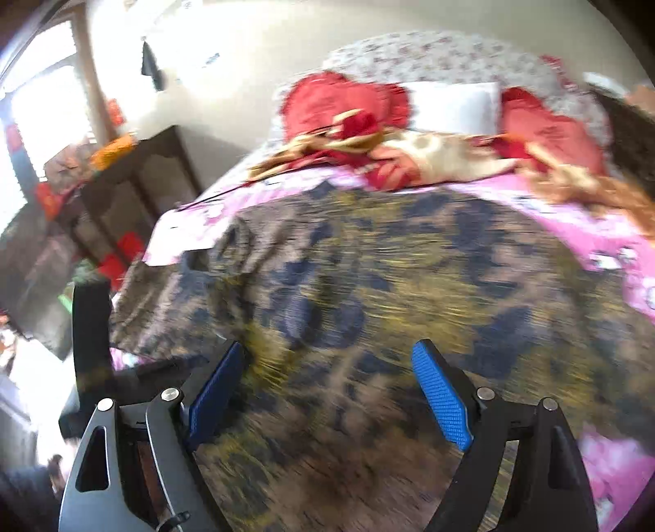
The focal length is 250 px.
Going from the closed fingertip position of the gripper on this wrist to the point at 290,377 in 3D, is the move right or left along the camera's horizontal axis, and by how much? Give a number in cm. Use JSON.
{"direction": "left", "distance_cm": 3.4}

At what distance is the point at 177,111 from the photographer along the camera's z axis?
1.20 meters

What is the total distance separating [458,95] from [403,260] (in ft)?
2.16

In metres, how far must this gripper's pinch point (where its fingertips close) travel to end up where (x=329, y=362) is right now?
0.08

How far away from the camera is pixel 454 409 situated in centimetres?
6.4

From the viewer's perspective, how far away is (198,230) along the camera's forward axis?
36.2 cm

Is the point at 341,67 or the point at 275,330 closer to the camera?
the point at 275,330

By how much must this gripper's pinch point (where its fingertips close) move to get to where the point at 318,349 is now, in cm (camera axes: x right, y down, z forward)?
(-1.0, 2.8, 8.3)

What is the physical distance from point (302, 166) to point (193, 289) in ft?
0.80

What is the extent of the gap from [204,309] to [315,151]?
27.5 centimetres

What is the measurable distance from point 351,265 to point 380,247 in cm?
3.3

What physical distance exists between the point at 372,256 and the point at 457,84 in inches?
28.77

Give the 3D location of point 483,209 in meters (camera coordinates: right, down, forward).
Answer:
(0.151, -0.064, 0.206)

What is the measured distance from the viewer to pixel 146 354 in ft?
0.76

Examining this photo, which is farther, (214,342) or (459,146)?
(459,146)

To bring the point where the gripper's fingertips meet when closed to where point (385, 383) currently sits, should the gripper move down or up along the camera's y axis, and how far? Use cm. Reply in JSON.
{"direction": "down", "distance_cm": 4.6}

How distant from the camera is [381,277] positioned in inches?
8.70

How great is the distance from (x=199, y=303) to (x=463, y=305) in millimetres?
267

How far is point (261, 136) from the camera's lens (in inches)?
49.67

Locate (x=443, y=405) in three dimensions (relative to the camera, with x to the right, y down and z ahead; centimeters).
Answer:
(4.0, 4.5, 7.2)

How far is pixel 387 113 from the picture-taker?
559mm

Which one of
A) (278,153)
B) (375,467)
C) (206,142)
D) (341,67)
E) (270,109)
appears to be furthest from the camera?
(206,142)

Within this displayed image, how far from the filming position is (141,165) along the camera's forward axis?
114.9cm

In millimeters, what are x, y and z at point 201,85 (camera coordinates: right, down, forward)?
(-762, -1139, 1043)

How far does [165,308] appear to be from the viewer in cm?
26.6

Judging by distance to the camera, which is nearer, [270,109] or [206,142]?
[270,109]

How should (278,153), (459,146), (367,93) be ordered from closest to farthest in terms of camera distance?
(459,146), (278,153), (367,93)
